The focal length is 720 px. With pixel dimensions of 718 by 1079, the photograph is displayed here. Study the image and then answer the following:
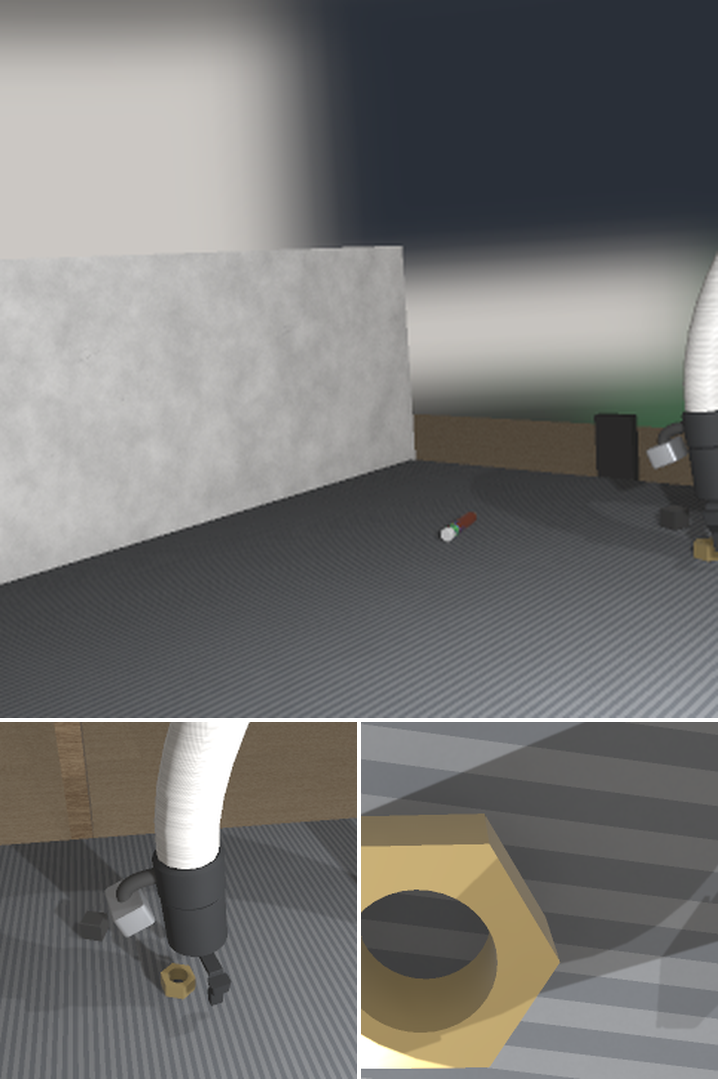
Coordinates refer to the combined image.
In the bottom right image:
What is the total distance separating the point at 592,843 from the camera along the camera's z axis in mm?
108

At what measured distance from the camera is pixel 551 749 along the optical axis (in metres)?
0.10

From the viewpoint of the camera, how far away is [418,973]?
0.11 meters

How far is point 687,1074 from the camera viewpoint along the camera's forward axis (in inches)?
4.85

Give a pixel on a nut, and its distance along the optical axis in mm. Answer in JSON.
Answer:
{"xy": [406, 1006], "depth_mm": 103}
